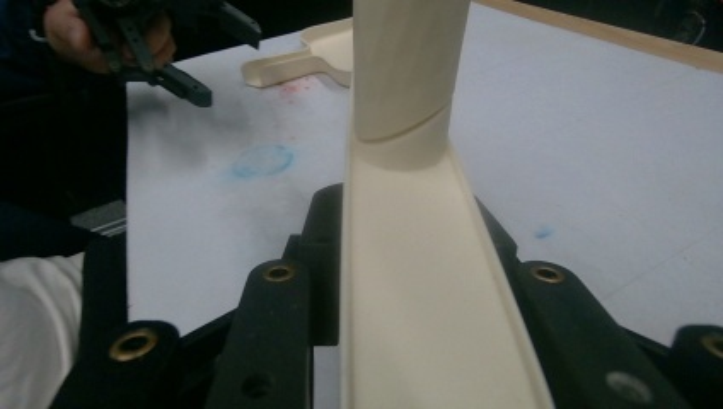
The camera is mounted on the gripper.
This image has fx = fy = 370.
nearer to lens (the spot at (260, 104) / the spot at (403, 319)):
The spot at (403, 319).
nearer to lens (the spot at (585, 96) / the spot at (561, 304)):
The spot at (561, 304).
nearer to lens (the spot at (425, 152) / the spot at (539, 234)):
The spot at (425, 152).
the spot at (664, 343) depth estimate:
162 mm.
